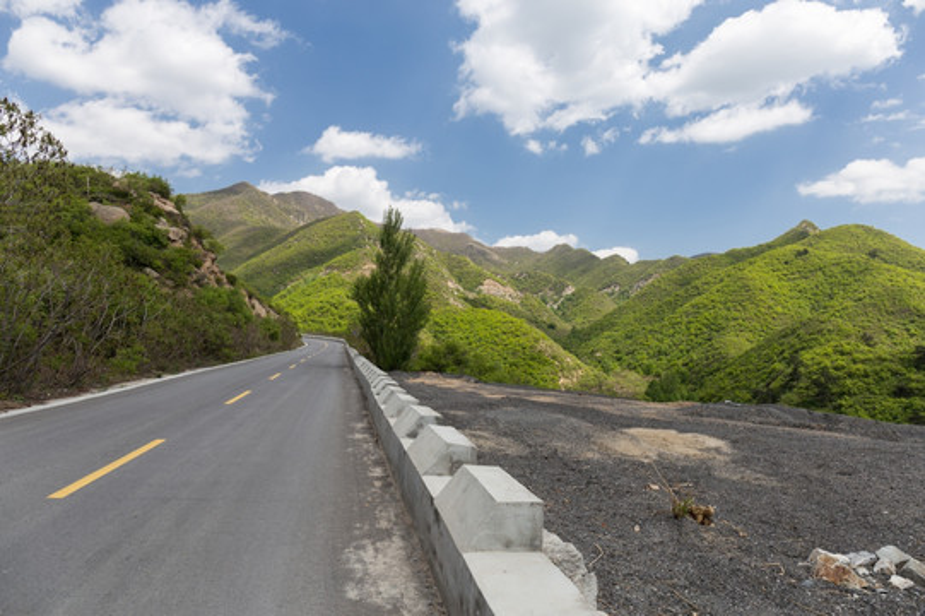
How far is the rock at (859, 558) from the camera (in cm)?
346.5
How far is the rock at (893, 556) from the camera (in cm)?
346.7
